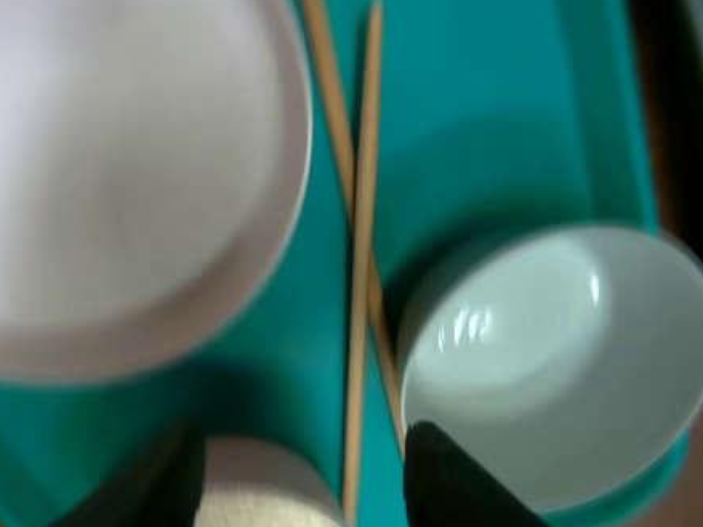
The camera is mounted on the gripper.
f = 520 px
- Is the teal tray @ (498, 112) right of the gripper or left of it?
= right
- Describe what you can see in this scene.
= A teal tray holds a pair of crossed wooden chopsticks, a large pale bowl or plate and a white bowl. Part of another pale round item shows at the bottom, between the dark fingers of a gripper. The picture is a little blurry.
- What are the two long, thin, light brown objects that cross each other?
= Wooden chopsticks
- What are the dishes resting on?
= They are resting on a teal tray.
